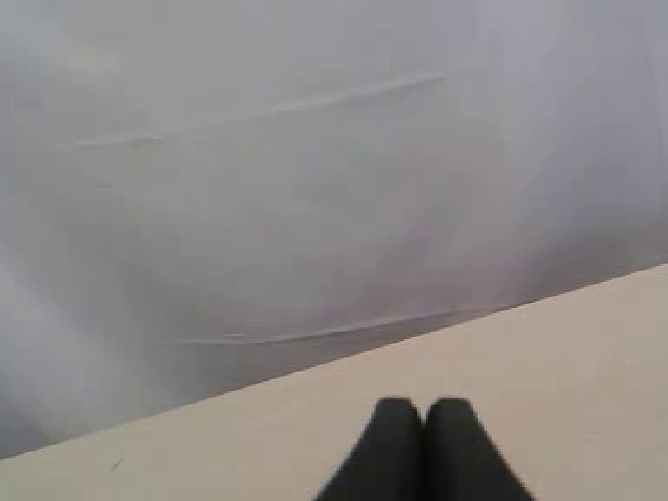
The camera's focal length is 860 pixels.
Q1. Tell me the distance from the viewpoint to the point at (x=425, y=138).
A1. 34.3 inches

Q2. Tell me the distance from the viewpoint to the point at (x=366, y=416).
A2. 24.6 inches

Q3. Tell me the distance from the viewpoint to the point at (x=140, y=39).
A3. 34.4 inches

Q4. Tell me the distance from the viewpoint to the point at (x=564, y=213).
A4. 34.7 inches

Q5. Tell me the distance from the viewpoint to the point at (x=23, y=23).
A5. 34.8 inches

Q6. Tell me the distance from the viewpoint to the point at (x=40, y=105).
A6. 35.9 inches

